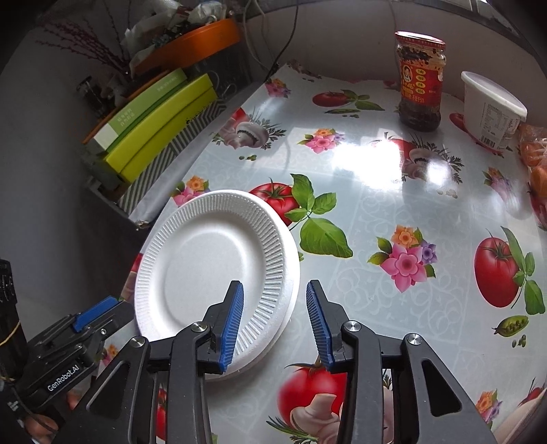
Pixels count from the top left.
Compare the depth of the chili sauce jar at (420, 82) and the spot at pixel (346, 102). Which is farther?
the spot at pixel (346, 102)
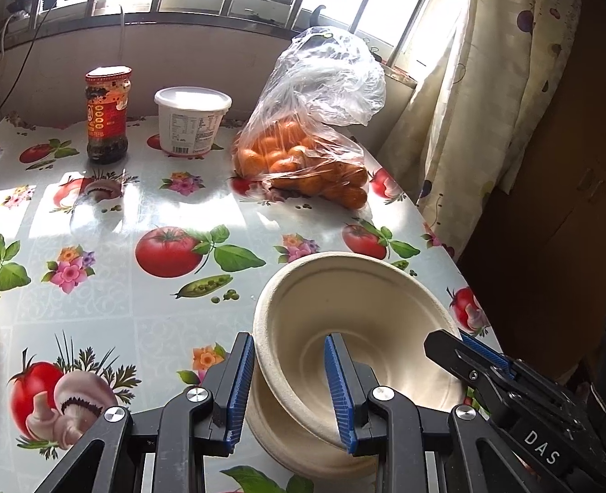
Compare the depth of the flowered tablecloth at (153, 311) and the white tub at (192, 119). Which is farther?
the white tub
